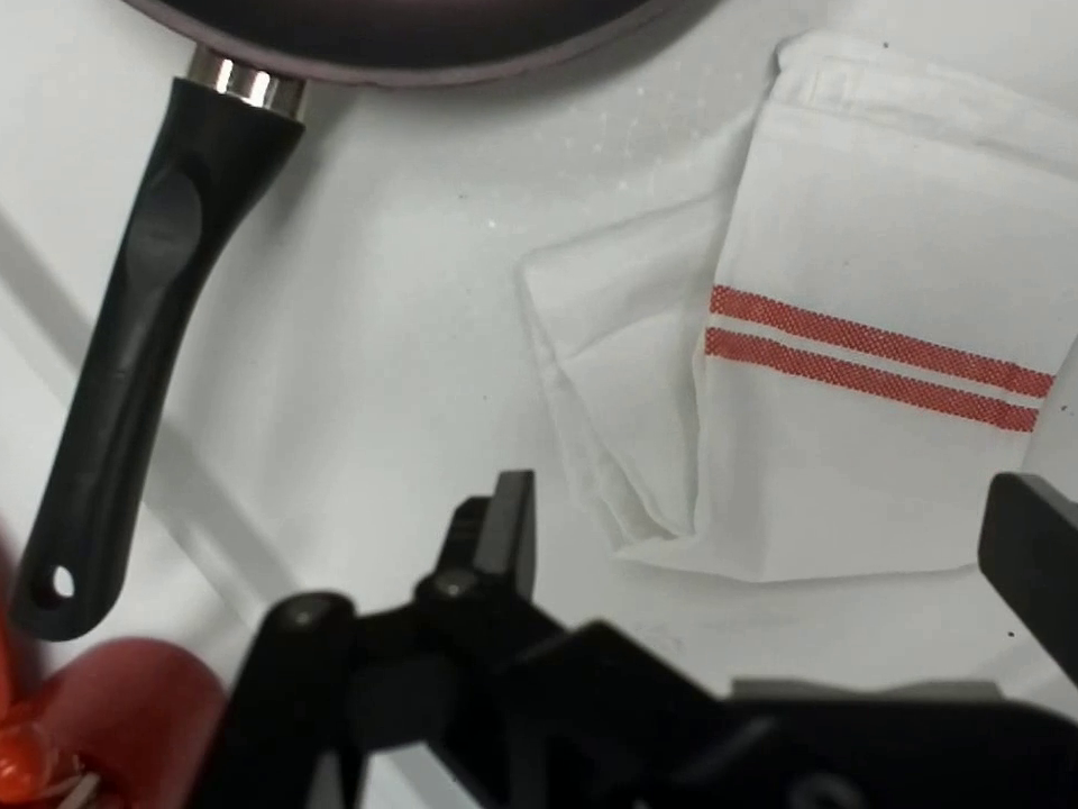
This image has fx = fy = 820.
Moving the cloth at (716, 464) over to the red-striped tea towel at (916, 260) requires a horizontal shift in the frame to the right.
The way the red-striped tea towel at (916, 260) must go, vertically in the frame, to land at the cloth at (716, 464) is down.
